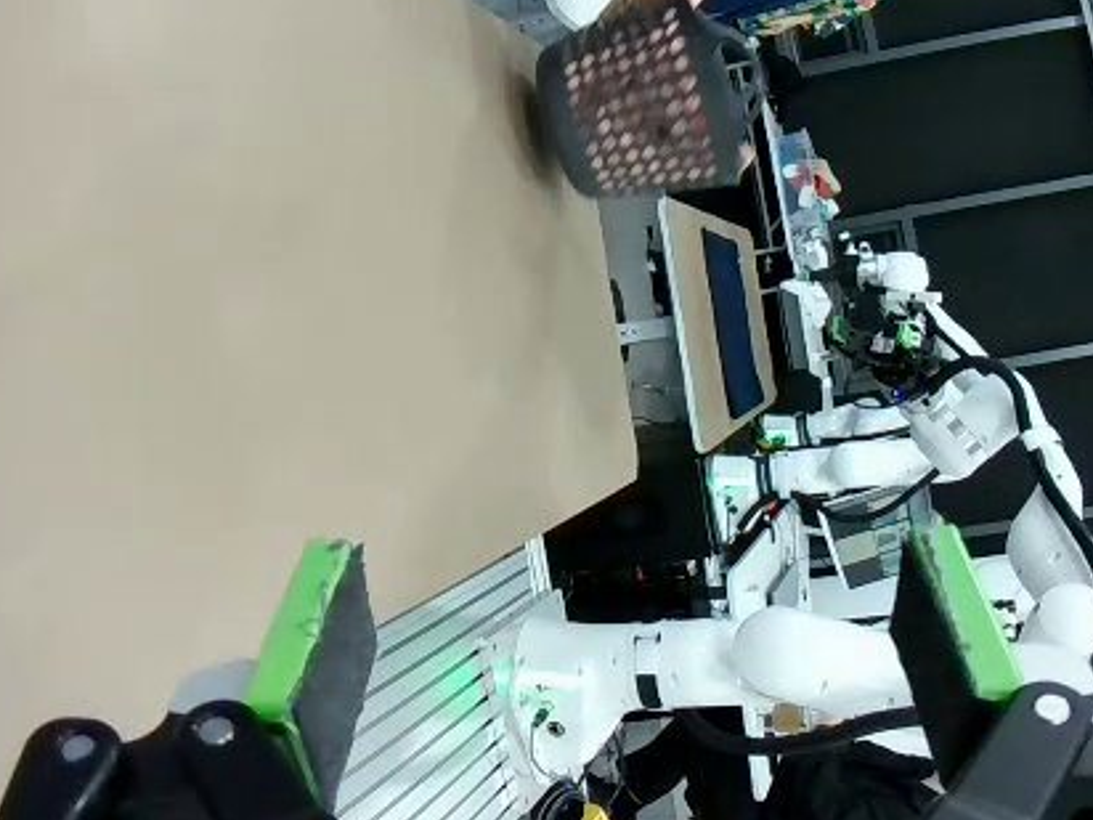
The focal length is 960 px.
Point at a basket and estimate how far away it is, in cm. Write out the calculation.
Location: (643, 107)
Endpoints: (630, 3), (643, 193)
Apparent size = sqrt((643 - 630)**2 + (193 - 3)**2) = 190 px
Actual size ~ 21.5 cm
Depth = focal length * actual size / apparent size = 960 * 21.5 / 190 = 108.6 cm
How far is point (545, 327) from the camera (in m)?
1.093
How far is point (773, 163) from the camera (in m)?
4.349
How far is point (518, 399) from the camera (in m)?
0.986
